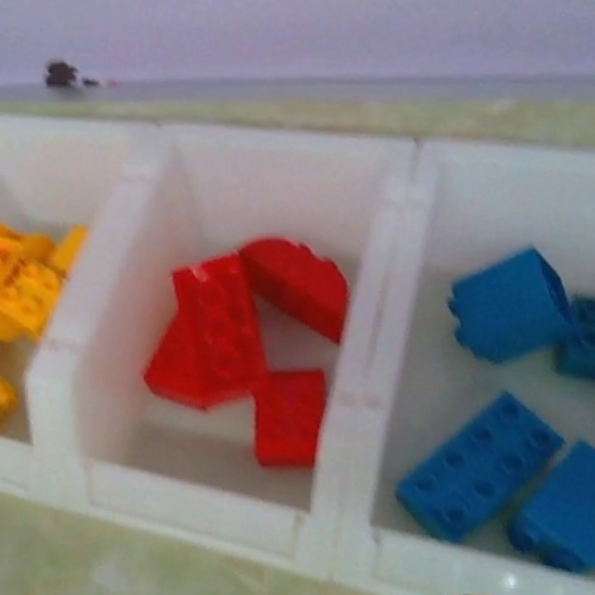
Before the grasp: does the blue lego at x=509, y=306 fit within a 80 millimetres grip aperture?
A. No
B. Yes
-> B
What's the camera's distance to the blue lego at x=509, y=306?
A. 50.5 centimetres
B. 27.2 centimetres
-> B
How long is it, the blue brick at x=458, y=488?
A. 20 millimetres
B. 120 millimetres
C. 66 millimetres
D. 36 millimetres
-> C
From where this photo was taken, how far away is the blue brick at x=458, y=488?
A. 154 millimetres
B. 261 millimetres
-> B
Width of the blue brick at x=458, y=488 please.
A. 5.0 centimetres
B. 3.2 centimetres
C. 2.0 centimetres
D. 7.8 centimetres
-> B
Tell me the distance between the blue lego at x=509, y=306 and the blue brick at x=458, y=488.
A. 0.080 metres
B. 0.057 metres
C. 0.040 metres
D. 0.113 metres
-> A
